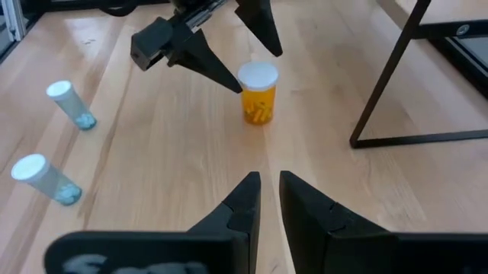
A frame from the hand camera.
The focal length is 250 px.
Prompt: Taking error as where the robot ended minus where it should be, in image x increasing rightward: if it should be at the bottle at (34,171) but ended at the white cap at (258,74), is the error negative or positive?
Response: positive

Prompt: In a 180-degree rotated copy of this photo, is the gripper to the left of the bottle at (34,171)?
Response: yes

